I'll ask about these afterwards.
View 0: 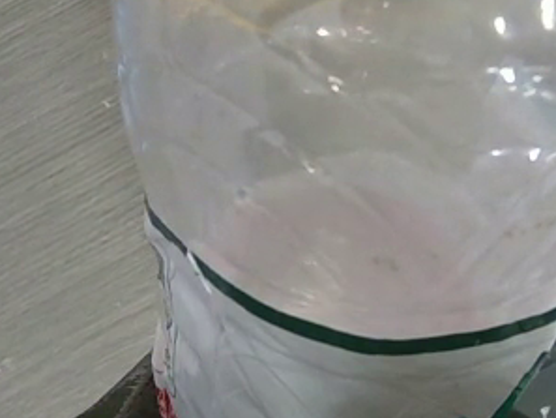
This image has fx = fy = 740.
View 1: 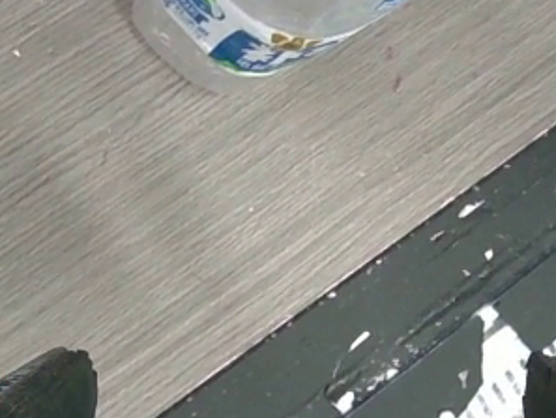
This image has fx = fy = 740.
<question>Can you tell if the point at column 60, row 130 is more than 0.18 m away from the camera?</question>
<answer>yes</answer>
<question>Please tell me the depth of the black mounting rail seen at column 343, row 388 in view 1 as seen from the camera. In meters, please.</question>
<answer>About 0.383 m from the camera.</answer>
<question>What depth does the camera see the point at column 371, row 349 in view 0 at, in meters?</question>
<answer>The point at column 371, row 349 in view 0 sits about 0.075 m away.</answer>
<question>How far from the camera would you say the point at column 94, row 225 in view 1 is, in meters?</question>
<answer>The depth is 0.344 m.</answer>
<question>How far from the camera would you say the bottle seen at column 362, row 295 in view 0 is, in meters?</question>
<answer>I'd estimate 0.075 m.</answer>
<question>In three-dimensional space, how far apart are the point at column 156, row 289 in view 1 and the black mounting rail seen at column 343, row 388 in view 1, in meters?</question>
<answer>About 0.112 m, straight-line.</answer>
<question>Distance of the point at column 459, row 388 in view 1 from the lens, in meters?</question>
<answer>0.400 m from the camera.</answer>
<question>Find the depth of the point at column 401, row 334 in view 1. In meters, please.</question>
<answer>I'd estimate 0.390 m.</answer>
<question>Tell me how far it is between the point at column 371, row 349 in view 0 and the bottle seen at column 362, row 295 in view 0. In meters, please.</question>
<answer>The distance is about 0.006 m.</answer>
